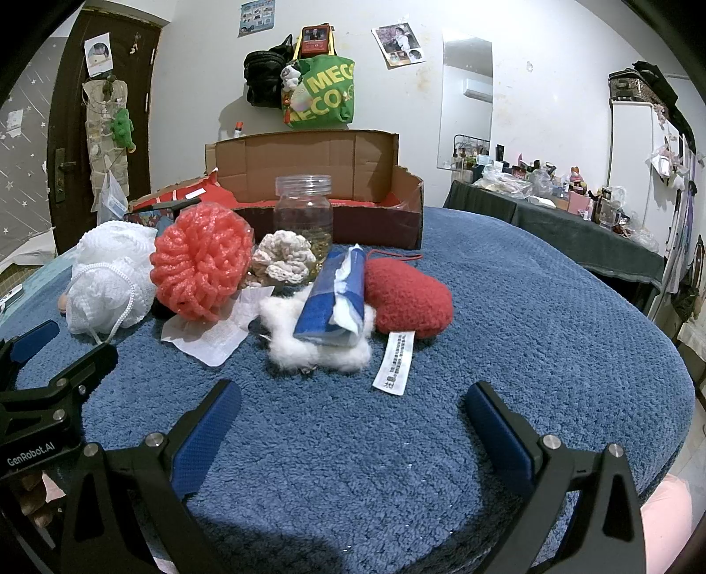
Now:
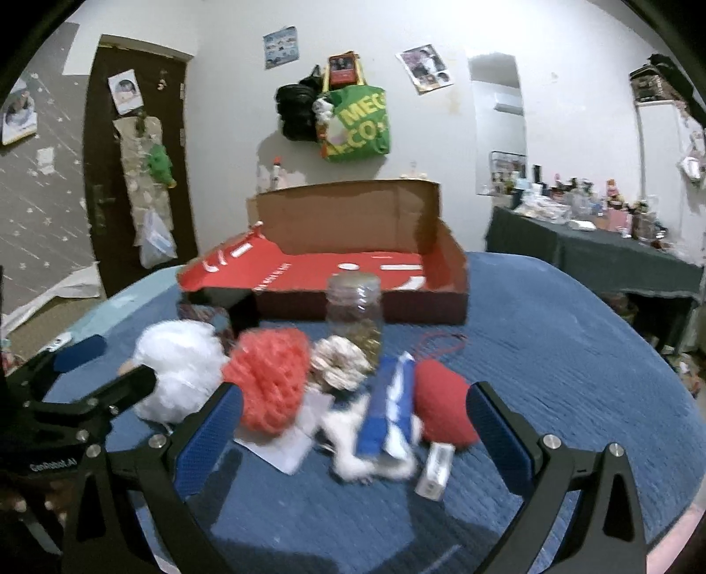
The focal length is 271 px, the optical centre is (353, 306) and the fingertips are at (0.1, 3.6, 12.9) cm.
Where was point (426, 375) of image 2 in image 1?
[380, 264]
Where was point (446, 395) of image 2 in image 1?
[404, 280]
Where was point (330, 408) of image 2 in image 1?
[270, 295]
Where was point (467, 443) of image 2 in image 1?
[431, 332]
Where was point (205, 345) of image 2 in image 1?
[145, 241]
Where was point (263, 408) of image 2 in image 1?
[193, 281]
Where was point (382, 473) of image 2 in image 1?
[328, 361]
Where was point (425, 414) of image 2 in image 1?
[379, 300]
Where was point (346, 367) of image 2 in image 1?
[290, 258]
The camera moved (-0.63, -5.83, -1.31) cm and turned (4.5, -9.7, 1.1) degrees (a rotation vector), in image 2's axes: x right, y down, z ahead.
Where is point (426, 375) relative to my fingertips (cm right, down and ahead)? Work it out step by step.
In image 1: (380, 264)
Lens distortion: small
With the camera's turn undone = (380, 264) rotated by (-4.5, 9.7, -1.1) degrees = (426, 284)
Shift in y = 284 − 375 = -91 px
Pixels from centre = 284 − 306 = -22 px
Depth = (focal length × move down − pixels from centre × move ahead) / shift = (271 × (-5.83) − (-22) × (-1.31)) / (-91) = (-1579.93 − 28.82) / (-91) = -1608.75 / (-91) = 17.7 cm
Right of the camera ≈ 5.0 cm
Down from the camera ≈ 4.7 cm
From the fingertips = (right, down, depth) − fingertips = (5.0, 4.7, 17.7) − (0.1, 3.6, 12.9) = (4.9, 1.1, 4.8) cm
Between the fingers? no
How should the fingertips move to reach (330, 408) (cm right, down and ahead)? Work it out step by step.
In image 1: (270, 295)
Lens distortion: small
With the camera's turn undone = (270, 295) rotated by (-4.5, 9.7, -1.1) degrees = (318, 317)
Shift in y = 317 − 408 = -91 px
Pixels from centre = 317 − 306 = 11 px
Depth = (focal length × move down − pixels from centre × move ahead) / shift = (271 × (-5.83) − 11 × (-1.31)) / (-91) = (-1579.93 − (-14.41)) / (-91) = -1565.52 / (-91) = 17.2 cm
Right of the camera ≈ -1.6 cm
Down from the camera ≈ 6.9 cm
From the fingertips = (right, down, depth) − fingertips = (-1.6, 6.9, 17.2) − (0.1, 3.6, 12.9) = (-1.7, 3.3, 4.3) cm
Between the fingers? no
